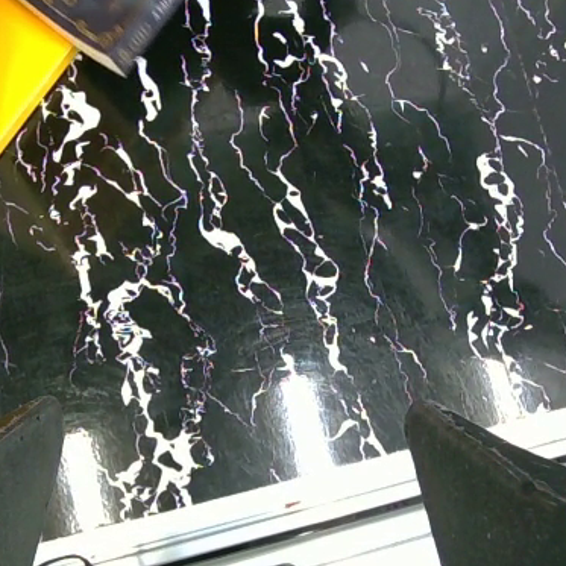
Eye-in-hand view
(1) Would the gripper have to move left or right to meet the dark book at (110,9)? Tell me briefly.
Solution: The answer is left.
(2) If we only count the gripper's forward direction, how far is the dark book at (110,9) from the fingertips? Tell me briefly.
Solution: Around 14.0 in to go.
